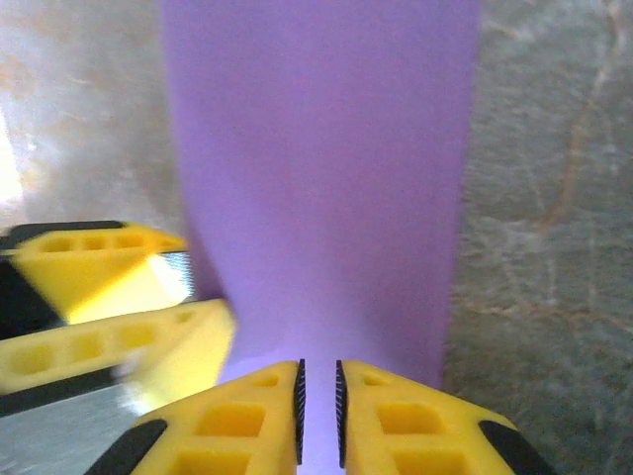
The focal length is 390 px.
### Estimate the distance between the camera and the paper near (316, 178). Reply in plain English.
The camera is 10.2 centimetres from the paper near (316, 178).

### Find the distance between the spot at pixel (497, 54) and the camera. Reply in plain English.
The depth is 6.4 centimetres.

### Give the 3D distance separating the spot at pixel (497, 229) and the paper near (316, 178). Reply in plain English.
I'd say 4.8 centimetres.

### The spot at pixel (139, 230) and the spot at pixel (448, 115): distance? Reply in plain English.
My estimate is 12.9 centimetres.

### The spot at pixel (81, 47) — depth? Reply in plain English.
It's about 21.0 centimetres away.

